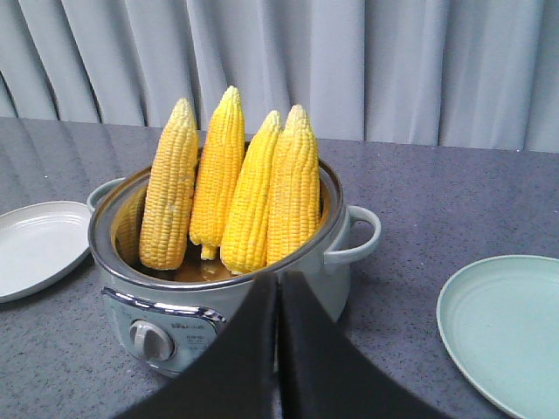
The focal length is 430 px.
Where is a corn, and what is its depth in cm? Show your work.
Position in the image: (166, 220)
Endpoints: (159, 268), (182, 99)
Apparent size = √((182 - 159)² + (268 - 99)²) = 171 px
Physical size ≈ 18.0 cm
Distance = focal length · physical size / apparent size = 430 · 18.0 / 171 = 45.3 cm
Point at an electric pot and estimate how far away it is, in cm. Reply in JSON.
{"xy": [166, 316], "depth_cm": 32.8}
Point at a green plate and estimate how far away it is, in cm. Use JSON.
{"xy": [498, 305], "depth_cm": 43.8}
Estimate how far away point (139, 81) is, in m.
0.910
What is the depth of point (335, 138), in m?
0.809
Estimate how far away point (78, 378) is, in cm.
42.5
